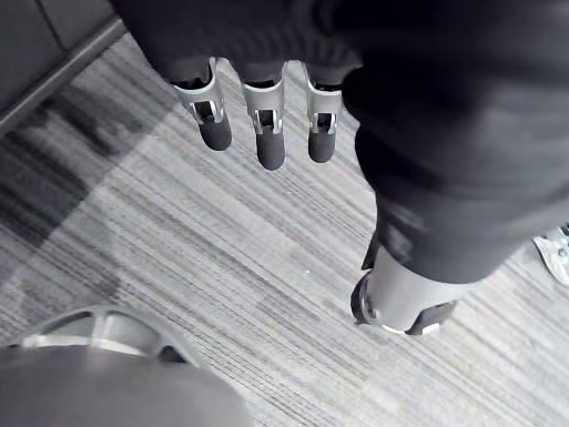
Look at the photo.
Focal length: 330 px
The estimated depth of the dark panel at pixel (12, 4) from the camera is 38.8 cm.
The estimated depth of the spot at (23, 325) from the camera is 46.9 cm.
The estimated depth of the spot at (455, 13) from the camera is 4.1 cm.
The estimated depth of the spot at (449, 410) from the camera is 57.6 cm.
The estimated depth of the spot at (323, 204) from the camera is 57.3 cm.
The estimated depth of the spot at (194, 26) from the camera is 7.6 cm.
